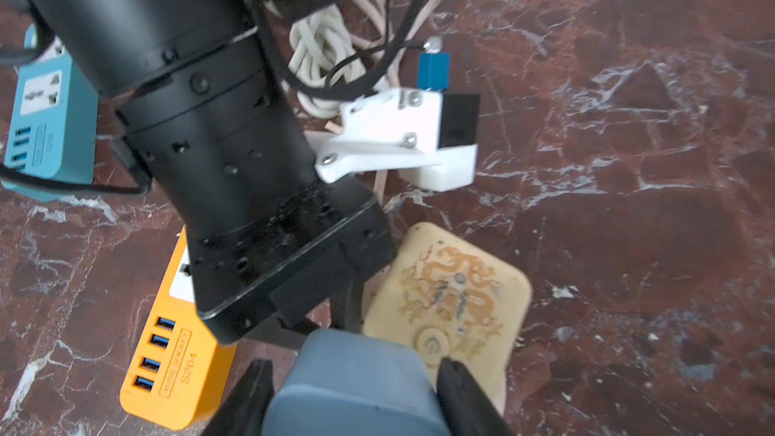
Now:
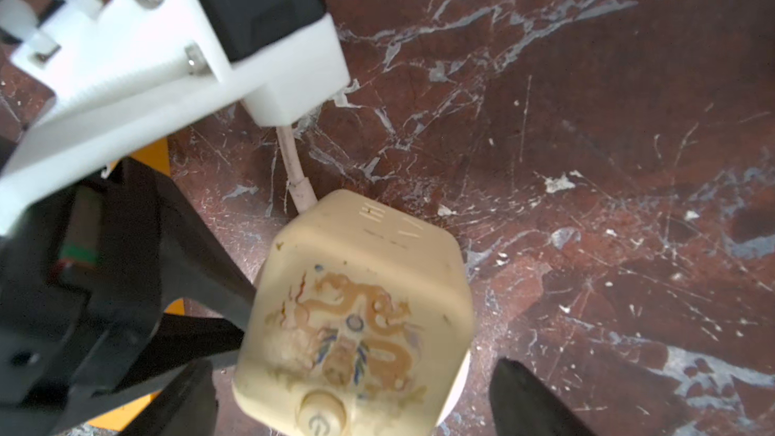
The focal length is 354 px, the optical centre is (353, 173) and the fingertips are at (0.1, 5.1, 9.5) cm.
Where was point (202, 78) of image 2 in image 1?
[410, 150]
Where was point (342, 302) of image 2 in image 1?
[453, 264]
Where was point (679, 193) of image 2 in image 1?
[643, 318]
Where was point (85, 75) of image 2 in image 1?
[359, 127]
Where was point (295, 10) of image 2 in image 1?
[462, 136]
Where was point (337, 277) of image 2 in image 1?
[452, 249]
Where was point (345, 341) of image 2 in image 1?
[453, 290]
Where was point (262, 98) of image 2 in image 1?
[432, 171]
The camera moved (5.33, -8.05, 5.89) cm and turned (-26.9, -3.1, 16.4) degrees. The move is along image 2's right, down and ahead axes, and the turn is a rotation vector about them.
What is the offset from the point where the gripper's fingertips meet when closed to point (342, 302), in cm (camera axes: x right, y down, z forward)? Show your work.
Same point in image 1: (453, 264)
Lens distortion: small
With the camera's turn undone = (453, 264) rotated by (26.9, 3.1, -16.4) degrees = (473, 61)
Disparity in y = 61 − 302 = -241 px
Pixels from centre = 61 − 173 = -112 px
Depth = (focal length × move down − pixels from centre × move ahead) / disparity = (354 × (-8.05) − (-112) × 5.89) / (-241) = (-2849.7 − (-659.68)) / (-241) = -2190.02 / (-241) = 9.1 cm
Right of the camera ≈ -0.3 cm
Down from the camera ≈ 3.1 cm
Offset = (right, down, depth) − fingertips = (-0.3, 3.1, 9.1) − (0.1, 5.1, 9.5) = (-0.4, -2.0, -0.4) cm
Between the fingers? no
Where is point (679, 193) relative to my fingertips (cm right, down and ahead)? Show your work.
Same point in image 1: (643, 318)
Lens distortion: small, but non-square pixels can throw off triangulation
Depth ≈ 14.7 cm
Right of the camera = (x − centre x) × depth / focal length = (679 − 353) × 14.7 / 354 = 13.5 cm
Down from the camera = (y − centre y) × depth / focal length = (193 − 173) × 14.7 / 354 = 0.8 cm
Offset = (right, down, depth) − fingertips = (13.5, 0.8, 14.7) − (0.1, 5.1, 9.5) = (13.4, -4.3, 5.2) cm
Between the fingers? no
